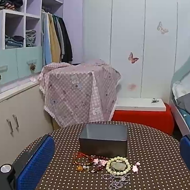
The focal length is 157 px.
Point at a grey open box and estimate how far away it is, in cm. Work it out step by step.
Location: (104, 140)
Endpoints: (78, 139), (127, 141)
Apparent size = √((127 - 78)² + (141 - 139)²) = 49 px
Actual size ≈ 14.0 cm
Distance = focal length × actual size / apparent size = 157 × 14.0 / 49 = 44.9 cm
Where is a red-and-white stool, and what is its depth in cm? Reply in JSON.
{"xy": [142, 115], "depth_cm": 163.1}
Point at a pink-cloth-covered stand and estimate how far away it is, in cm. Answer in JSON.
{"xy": [79, 90], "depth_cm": 121.4}
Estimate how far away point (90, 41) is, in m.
1.805
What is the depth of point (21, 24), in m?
1.012
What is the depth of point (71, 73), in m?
1.196
